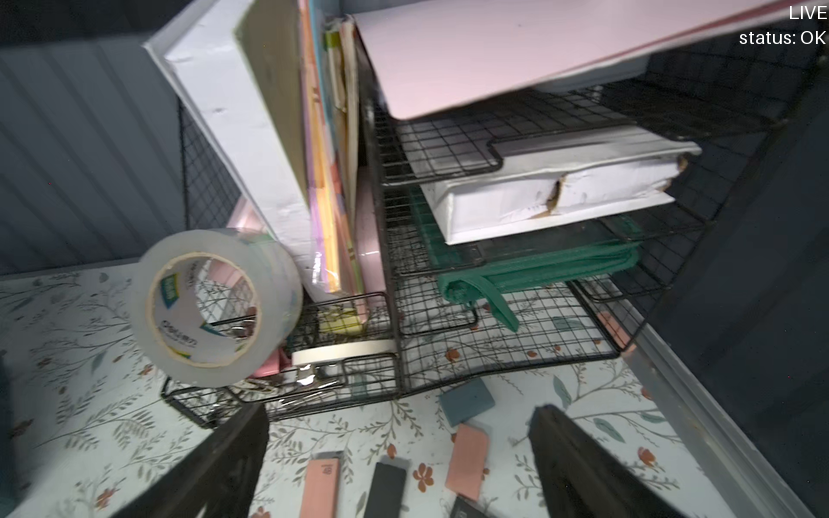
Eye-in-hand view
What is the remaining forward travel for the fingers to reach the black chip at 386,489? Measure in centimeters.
It's 5.9 cm.
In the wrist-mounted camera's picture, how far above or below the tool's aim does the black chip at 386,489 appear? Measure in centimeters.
Looks like 15.7 cm down.
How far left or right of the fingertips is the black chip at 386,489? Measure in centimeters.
Best guess: 1.3 cm to the left.
